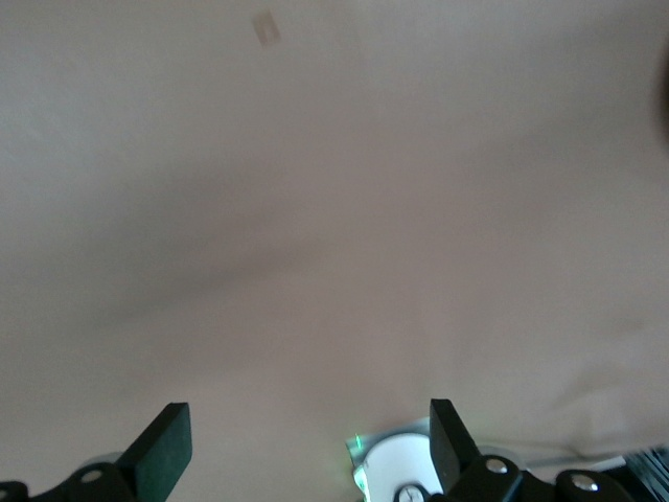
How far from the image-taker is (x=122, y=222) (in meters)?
0.52

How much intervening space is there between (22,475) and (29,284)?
373 mm

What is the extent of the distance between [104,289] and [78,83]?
264 mm

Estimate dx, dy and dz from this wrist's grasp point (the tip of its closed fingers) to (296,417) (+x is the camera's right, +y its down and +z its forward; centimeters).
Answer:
(-5.9, 20.9, 51.2)

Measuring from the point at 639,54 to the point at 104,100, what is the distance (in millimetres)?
641

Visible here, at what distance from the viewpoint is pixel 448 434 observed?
0.12m

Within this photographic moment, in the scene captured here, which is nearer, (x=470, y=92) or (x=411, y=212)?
(x=470, y=92)

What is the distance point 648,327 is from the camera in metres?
0.66

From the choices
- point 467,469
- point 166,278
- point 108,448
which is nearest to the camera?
point 467,469

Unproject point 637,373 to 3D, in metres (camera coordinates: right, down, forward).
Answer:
(0.522, 0.206, 0.701)

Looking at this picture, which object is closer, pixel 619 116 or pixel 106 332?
pixel 619 116

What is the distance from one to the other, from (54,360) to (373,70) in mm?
605

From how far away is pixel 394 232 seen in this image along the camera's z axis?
55.7 cm

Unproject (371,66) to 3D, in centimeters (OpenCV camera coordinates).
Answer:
(3.9, -22.1, 47.1)

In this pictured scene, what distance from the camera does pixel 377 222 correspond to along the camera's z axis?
549mm

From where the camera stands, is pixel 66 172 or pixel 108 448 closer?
pixel 66 172

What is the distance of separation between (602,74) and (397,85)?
0.26 meters

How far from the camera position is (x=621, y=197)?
56.4cm

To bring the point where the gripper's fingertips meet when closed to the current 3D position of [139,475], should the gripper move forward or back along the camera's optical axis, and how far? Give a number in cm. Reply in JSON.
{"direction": "back", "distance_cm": 5.0}

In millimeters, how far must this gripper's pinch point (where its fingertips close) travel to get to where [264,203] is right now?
394

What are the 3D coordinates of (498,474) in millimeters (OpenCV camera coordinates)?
(40, 54, 100)

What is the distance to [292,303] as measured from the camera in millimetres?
589

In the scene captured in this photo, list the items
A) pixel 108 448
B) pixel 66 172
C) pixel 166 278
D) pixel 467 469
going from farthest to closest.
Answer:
pixel 108 448
pixel 166 278
pixel 66 172
pixel 467 469

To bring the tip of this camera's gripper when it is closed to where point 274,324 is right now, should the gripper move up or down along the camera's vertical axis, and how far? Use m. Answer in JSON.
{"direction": "down", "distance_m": 0.040}

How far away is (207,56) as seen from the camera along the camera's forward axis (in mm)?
454

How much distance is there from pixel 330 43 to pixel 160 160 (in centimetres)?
24.7

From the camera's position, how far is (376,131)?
0.50m
